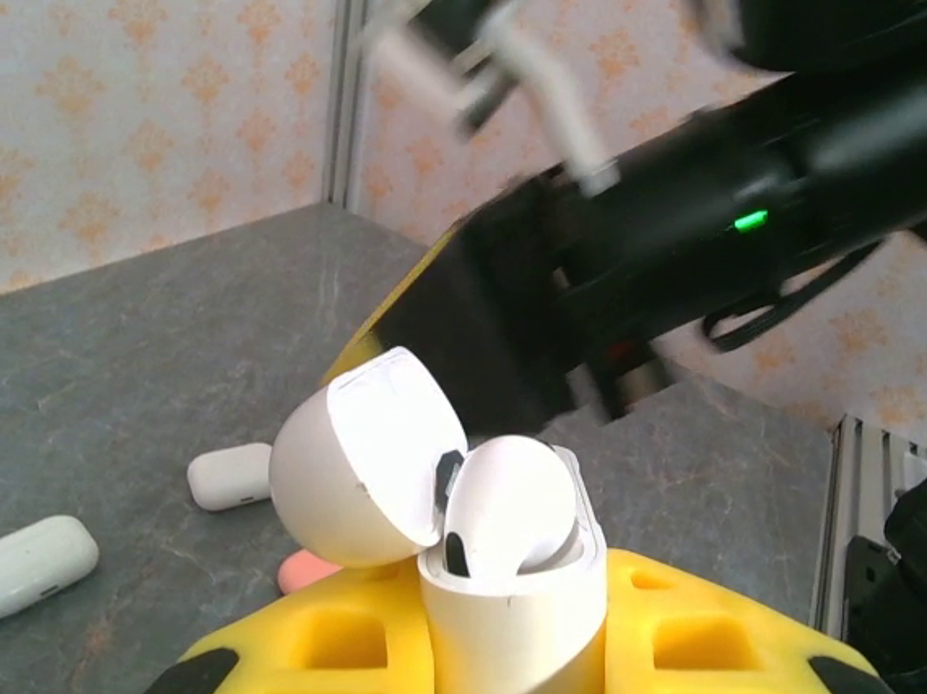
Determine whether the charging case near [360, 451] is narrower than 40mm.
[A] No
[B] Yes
[B]
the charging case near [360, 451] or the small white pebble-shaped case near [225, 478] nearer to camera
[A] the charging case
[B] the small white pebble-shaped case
[A]
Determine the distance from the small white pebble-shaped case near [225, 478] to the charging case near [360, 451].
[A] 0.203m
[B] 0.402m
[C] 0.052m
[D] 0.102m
[B]
